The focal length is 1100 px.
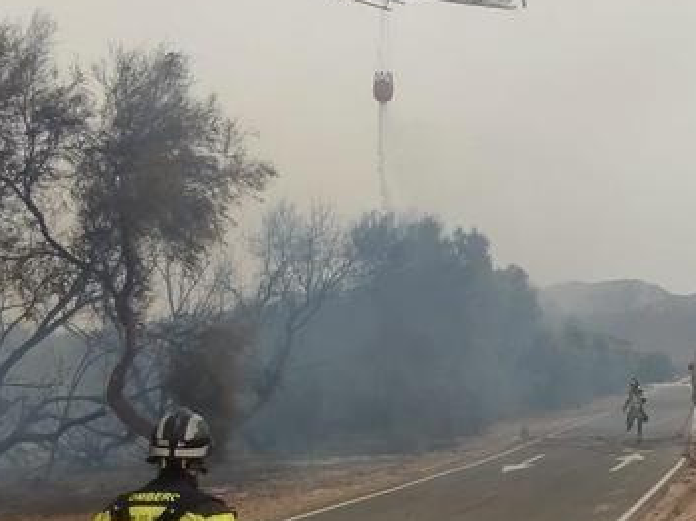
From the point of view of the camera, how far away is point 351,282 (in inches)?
2081

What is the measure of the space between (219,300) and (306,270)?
7.52m

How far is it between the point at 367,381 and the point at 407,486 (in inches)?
1147

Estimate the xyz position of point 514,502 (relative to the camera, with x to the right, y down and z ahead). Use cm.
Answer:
(287, 421, 1874)

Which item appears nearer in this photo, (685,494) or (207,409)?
(685,494)

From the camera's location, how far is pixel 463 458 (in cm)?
3335

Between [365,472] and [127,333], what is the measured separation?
24.3 ft

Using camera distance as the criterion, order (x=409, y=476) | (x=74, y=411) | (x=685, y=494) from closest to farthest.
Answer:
(x=685, y=494)
(x=409, y=476)
(x=74, y=411)

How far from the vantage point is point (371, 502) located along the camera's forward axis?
20890 mm

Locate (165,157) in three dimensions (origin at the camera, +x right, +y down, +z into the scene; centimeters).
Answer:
(-462, -264, 3025)

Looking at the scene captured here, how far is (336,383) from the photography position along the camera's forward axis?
5268 cm

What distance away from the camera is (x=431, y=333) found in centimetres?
5758

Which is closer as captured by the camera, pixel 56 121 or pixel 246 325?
pixel 56 121

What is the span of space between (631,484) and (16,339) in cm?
1962

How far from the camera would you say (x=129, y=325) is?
30307mm

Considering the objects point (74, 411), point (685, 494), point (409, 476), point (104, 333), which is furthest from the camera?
point (74, 411)

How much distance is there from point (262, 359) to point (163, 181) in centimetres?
1718

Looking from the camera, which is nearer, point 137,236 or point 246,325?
point 137,236

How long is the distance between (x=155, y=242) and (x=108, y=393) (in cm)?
417

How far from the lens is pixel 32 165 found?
29.5 metres

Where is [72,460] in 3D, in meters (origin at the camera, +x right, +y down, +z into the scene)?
(-9.11, 6.81, 38.86)

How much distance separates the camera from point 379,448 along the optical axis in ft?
146

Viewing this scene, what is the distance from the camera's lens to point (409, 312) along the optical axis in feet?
188
